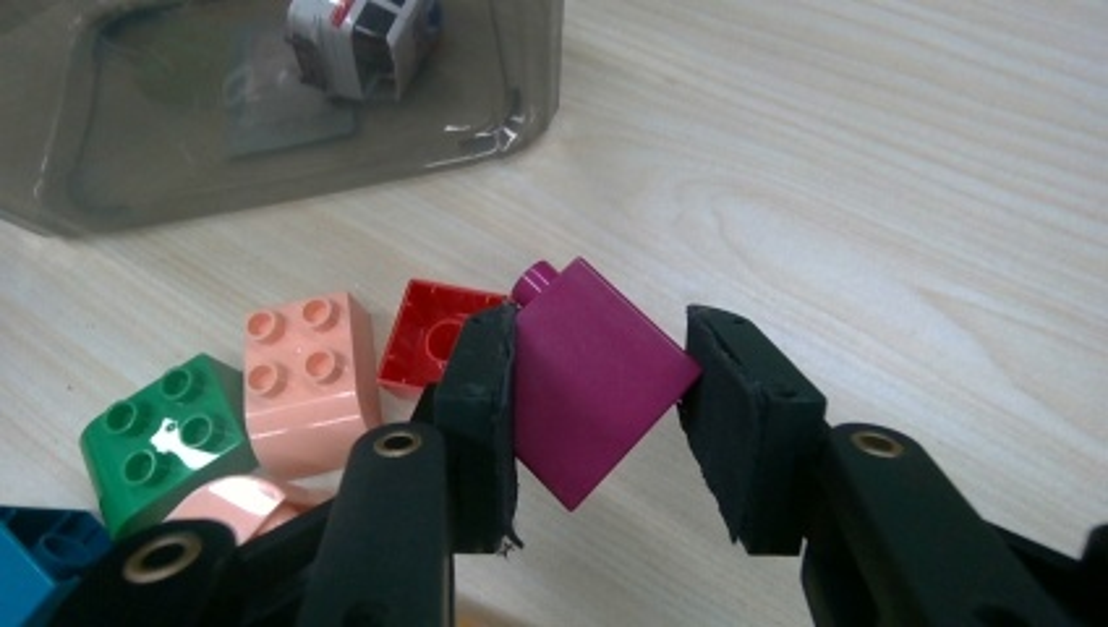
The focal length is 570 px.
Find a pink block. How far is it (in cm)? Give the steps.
Pixel: (312, 403)
Endpoints: (302, 301), (318, 473)
Span in pixels = √((318 - 302)² + (473 - 301)²) = 173 px
True span ≈ 5.0 cm
Distance from the camera = focal length × true span / span in pixels = 570 × 5.0 / 173 = 16.5 cm
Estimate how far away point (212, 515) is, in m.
0.131
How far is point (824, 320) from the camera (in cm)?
17.6
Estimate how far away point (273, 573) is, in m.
0.062
